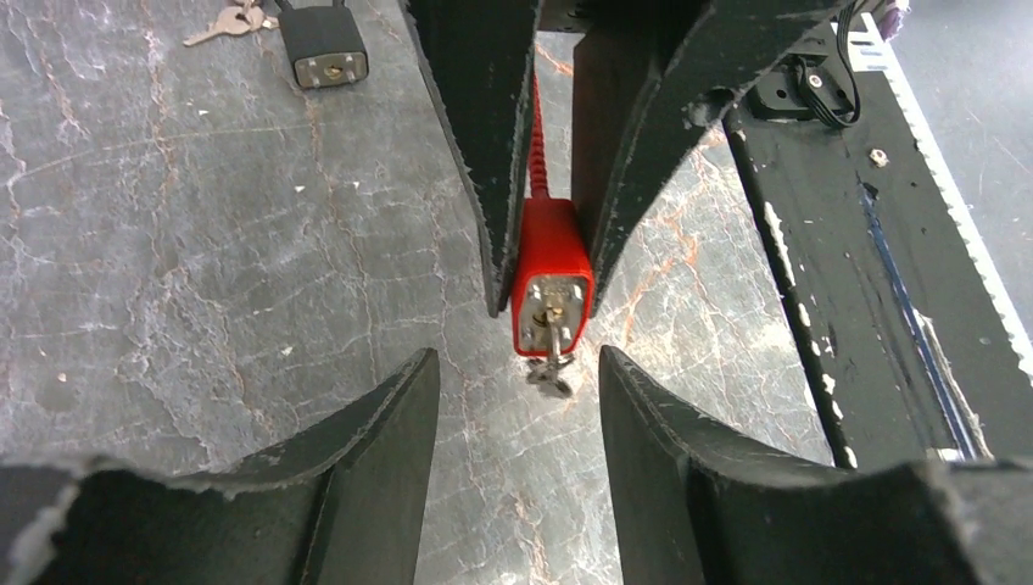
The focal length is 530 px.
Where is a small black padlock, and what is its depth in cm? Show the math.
Location: (324, 43)
Endpoints: (287, 51), (361, 39)
Apparent size = sqrt((361 - 287)**2 + (51 - 39)**2) = 75 px
Real size ~ 3.3 cm
Depth = focal length * real size / apparent size = 530 * 3.3 / 75 = 23.3 cm
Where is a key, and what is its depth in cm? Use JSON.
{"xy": [227, 24], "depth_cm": 24.8}
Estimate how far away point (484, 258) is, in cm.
13.4
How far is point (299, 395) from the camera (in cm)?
20.0
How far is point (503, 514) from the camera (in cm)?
19.8
